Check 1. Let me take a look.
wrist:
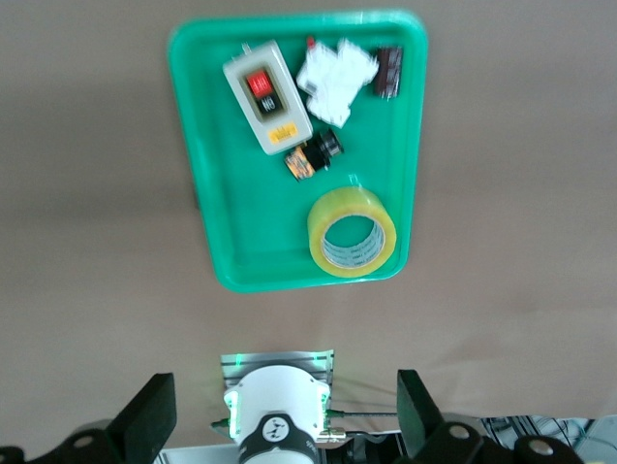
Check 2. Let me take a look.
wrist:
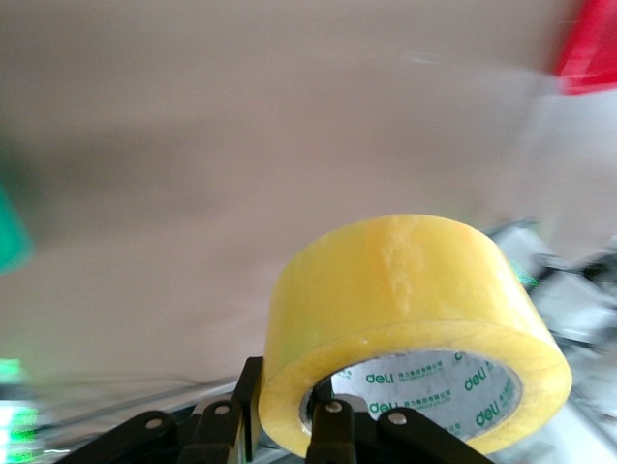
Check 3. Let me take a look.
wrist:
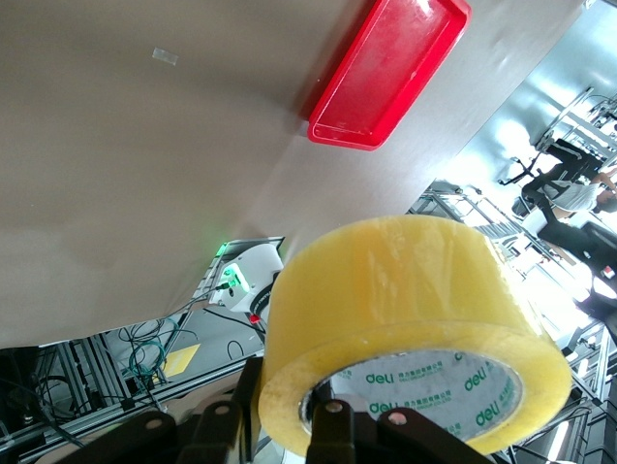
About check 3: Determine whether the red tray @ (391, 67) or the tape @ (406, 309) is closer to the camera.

tape

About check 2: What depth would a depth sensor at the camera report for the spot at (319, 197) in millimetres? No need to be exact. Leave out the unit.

561

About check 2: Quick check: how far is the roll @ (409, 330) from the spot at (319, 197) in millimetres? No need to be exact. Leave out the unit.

463

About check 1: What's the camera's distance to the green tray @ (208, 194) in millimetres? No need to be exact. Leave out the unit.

457

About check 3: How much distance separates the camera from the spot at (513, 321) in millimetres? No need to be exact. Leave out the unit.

108

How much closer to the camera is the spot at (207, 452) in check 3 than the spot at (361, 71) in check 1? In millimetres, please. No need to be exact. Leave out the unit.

308

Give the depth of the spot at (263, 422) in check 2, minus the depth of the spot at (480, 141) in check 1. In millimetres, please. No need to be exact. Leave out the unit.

-331

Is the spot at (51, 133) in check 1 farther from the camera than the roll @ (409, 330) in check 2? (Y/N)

Y

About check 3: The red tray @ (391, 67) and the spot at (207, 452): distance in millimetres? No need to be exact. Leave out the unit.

796

